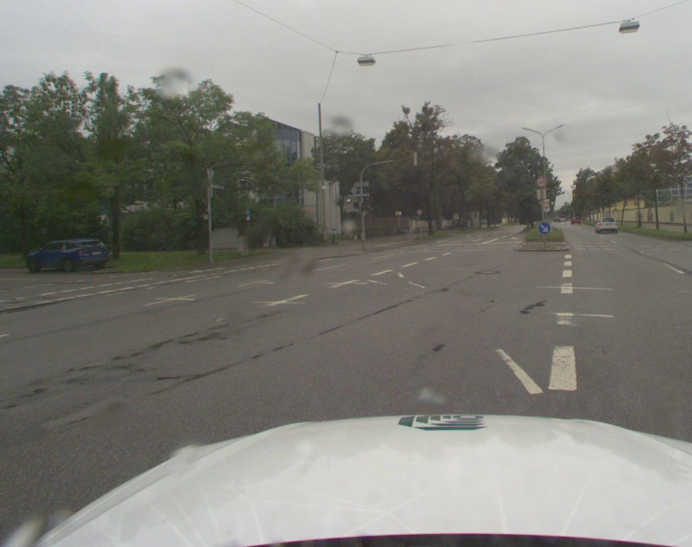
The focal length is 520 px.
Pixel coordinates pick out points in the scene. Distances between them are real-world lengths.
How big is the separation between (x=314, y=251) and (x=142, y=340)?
2746cm

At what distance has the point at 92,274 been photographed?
28059 millimetres

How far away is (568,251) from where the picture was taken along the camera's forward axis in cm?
2167

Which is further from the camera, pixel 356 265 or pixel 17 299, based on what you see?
pixel 356 265

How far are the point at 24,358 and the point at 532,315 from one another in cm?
709

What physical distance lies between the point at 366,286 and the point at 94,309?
616 cm

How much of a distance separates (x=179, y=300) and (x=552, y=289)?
347 inches

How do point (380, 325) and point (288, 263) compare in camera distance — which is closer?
point (380, 325)

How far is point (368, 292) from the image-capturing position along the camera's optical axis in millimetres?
12002

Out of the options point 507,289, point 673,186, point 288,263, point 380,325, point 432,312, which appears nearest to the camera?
point 380,325

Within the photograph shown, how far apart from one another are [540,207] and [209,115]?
133 ft

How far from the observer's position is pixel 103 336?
30.3 ft

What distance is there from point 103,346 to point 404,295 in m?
5.42

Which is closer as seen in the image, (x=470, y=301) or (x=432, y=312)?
(x=432, y=312)

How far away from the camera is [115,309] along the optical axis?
12.5 meters

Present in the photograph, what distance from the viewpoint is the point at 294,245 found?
4174 centimetres

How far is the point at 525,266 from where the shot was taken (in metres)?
15.8

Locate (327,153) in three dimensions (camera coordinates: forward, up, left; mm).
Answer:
(50608, 11531, 1543)

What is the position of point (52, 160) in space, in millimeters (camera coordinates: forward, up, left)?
(30823, 6185, 15489)

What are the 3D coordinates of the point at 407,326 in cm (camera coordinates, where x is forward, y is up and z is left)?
(774, -76, -96)

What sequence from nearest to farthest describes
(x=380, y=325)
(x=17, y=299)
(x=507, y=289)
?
(x=380, y=325), (x=507, y=289), (x=17, y=299)

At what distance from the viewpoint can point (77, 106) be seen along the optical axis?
32140 mm

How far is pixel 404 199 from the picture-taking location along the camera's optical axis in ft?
227
